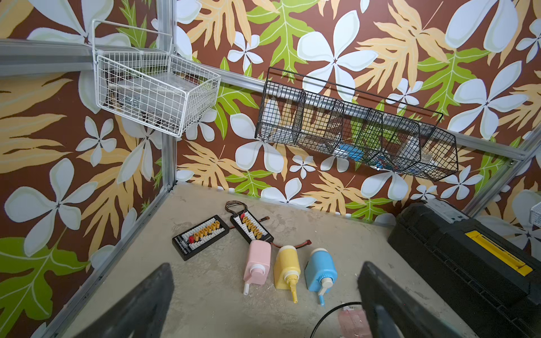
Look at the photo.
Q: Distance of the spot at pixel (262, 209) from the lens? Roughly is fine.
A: About 70 cm
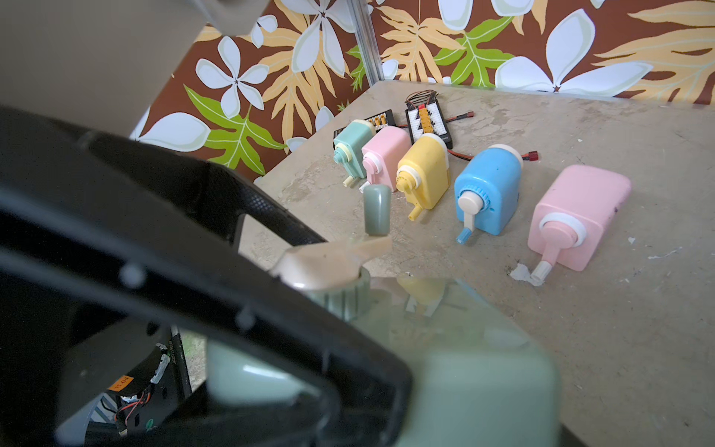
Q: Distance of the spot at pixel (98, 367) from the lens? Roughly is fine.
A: About 7 cm
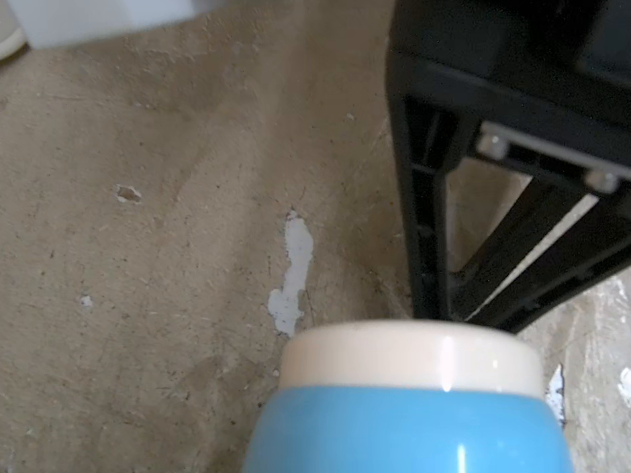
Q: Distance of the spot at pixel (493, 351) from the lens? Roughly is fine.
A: About 6 cm
